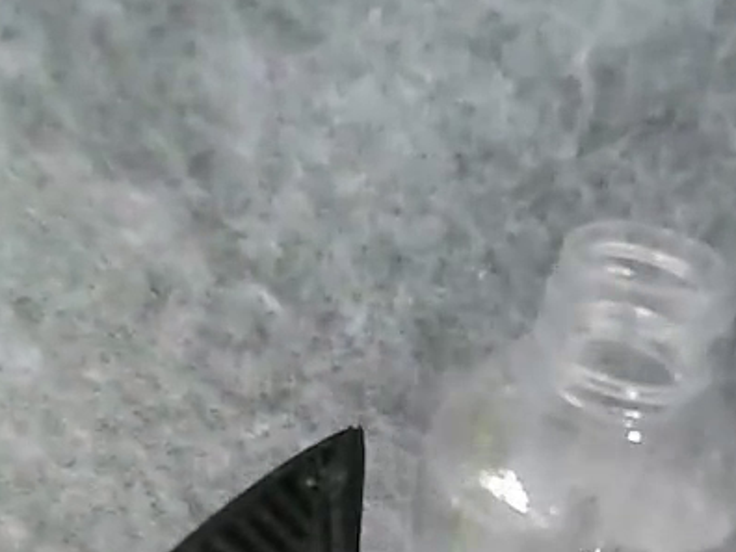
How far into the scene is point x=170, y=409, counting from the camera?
roughly 13.5 cm
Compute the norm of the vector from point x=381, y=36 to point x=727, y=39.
roughly 4.1 cm
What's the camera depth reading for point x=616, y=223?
roughly 10.8 cm
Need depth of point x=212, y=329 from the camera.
roughly 12.8 cm
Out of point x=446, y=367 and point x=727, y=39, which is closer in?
point x=727, y=39
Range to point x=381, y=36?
roughly 10.5 cm
